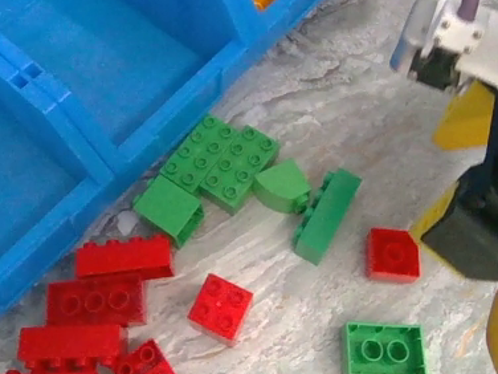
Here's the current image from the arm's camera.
Suppose this photo were printed on window glass so it reads correctly from indoors. Seen from indoors, is the small square red plastic brick at (x=392, y=249) to the right or left of the red lego at (x=146, y=256)?
A. left B. right
B. right
With x increasing to the right across the image, is the x-coordinate of the small square red plastic brick at (x=392, y=249) less than that of the red lego at (x=146, y=256)?
A. yes B. no
B. no
